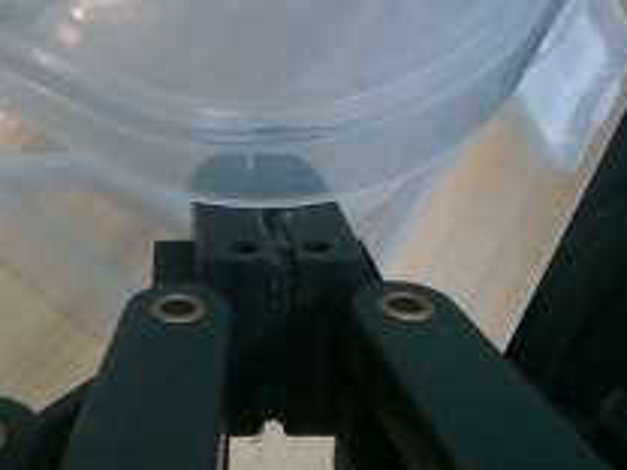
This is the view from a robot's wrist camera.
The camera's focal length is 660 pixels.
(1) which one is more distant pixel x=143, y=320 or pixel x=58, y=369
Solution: Pixel x=58, y=369.
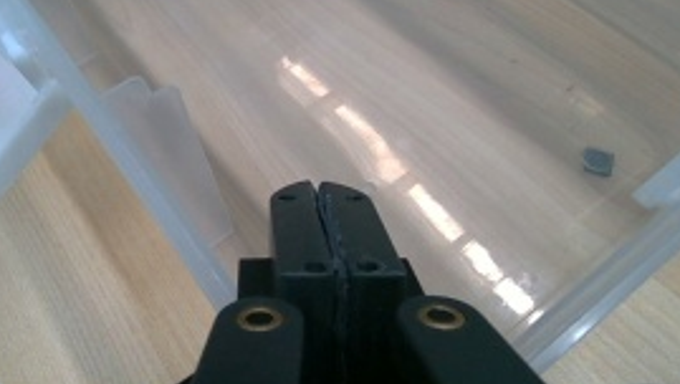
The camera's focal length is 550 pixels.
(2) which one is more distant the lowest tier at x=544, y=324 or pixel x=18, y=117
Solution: The lowest tier at x=544, y=324.
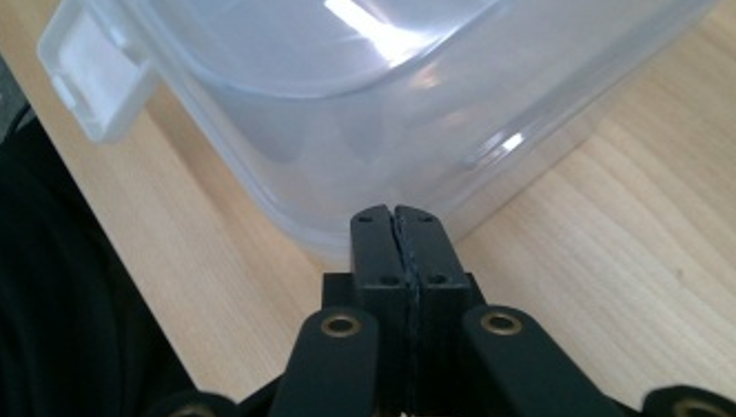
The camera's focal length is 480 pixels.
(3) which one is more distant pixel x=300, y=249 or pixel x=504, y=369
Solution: Pixel x=300, y=249.
